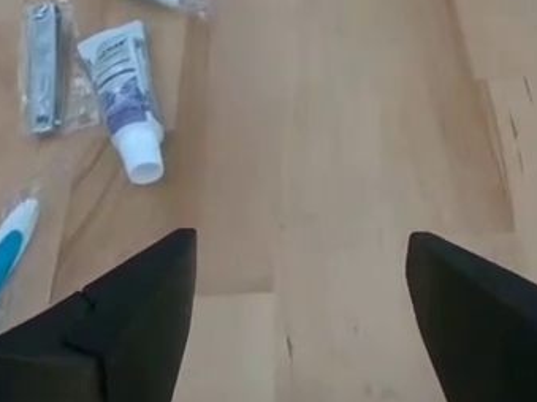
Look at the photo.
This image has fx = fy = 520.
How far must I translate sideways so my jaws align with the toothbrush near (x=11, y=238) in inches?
4.6 inches to the left
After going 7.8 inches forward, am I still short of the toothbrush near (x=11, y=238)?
nope
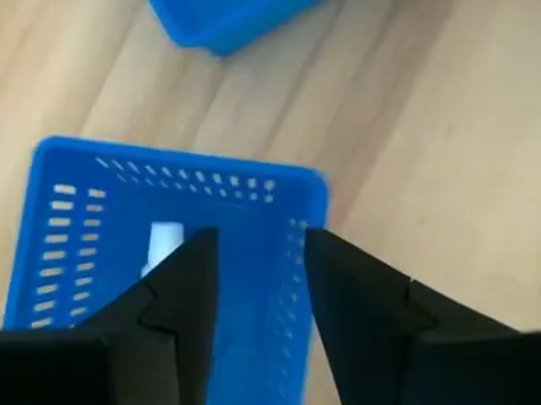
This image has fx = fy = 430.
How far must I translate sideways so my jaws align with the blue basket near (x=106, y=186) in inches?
2.6 inches to the left
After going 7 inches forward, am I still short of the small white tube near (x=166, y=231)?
nope
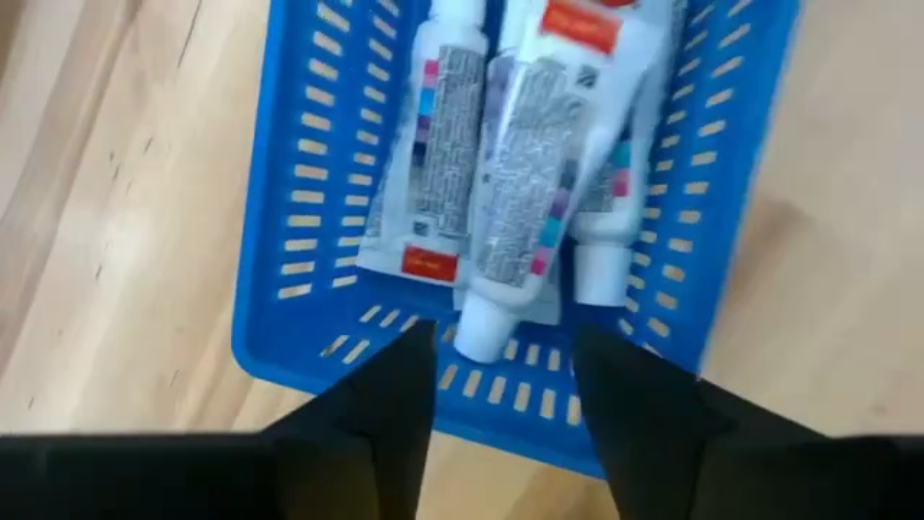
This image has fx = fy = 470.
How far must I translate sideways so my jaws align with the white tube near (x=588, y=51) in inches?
0.8 inches to the right
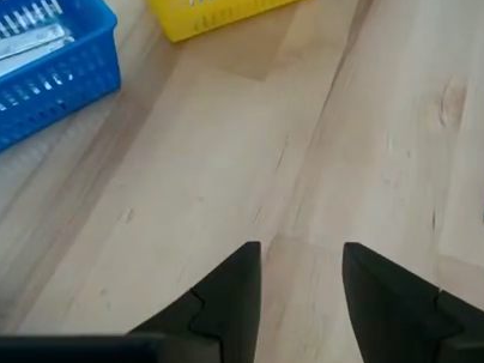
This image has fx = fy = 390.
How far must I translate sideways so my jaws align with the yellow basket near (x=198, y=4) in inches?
2.4 inches to the left
